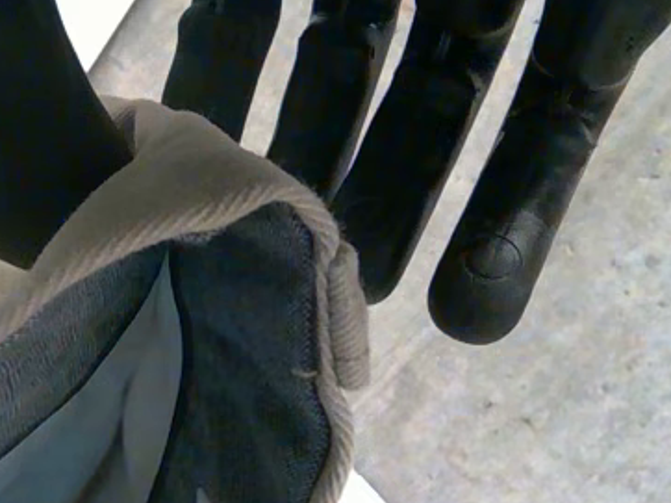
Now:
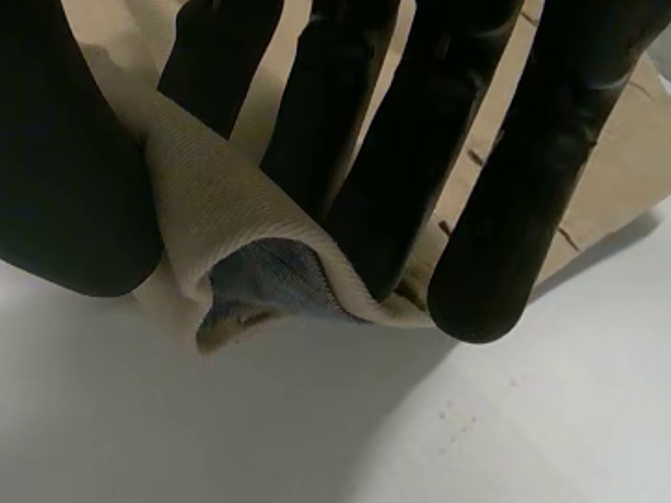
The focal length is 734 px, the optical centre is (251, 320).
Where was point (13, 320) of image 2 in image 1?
out of view
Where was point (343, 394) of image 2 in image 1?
out of view
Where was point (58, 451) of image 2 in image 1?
out of view
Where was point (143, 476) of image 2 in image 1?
out of view
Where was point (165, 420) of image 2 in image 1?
out of view
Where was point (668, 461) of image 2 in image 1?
out of view
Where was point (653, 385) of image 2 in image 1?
out of view
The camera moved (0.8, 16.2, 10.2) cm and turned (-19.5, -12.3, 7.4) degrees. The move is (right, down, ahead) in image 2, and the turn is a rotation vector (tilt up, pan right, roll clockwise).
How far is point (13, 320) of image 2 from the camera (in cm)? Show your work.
Same point in image 1: out of view, so can't triangulate
Depth by eye ~ 16.7 cm
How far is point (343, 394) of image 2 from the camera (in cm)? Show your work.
Same point in image 1: out of view, so can't triangulate
Depth by eye ~ 19.3 cm
